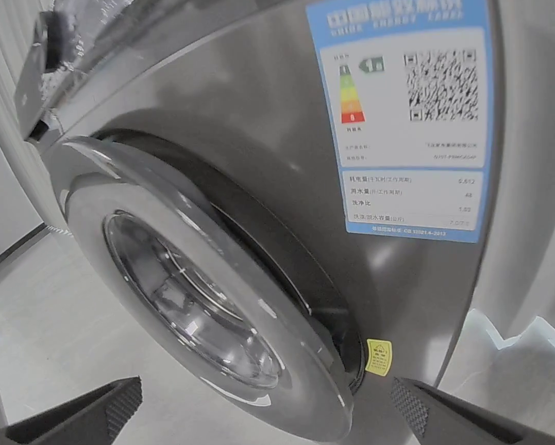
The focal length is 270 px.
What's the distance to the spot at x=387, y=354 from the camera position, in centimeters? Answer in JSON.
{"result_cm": 19.4}

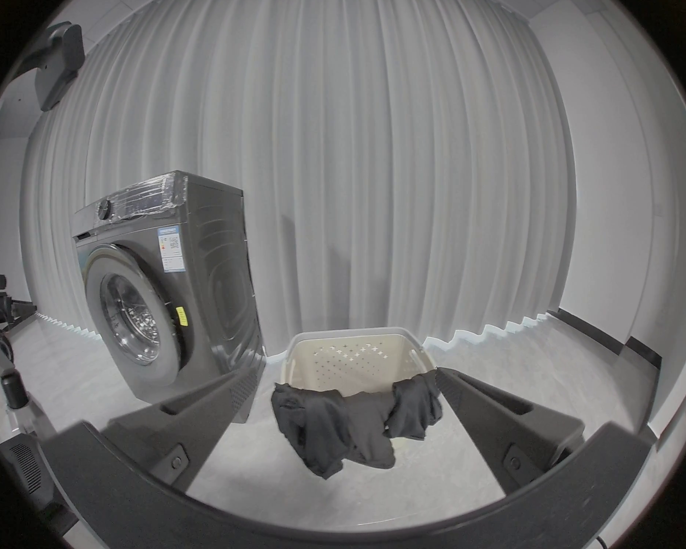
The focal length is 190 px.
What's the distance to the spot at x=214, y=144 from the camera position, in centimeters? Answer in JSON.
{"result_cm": 66.2}

